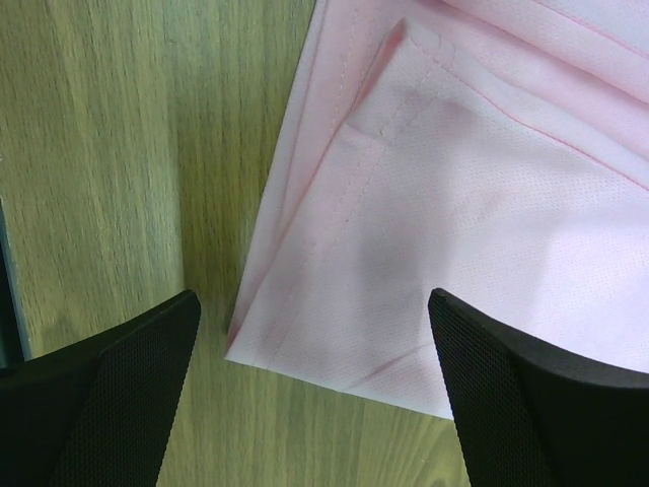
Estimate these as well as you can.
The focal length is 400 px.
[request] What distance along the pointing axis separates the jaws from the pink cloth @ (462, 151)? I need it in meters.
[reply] 0.037
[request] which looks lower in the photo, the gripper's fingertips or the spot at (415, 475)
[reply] the spot at (415, 475)
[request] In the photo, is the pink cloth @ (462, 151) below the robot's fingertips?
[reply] no
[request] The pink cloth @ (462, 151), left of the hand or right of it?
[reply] right
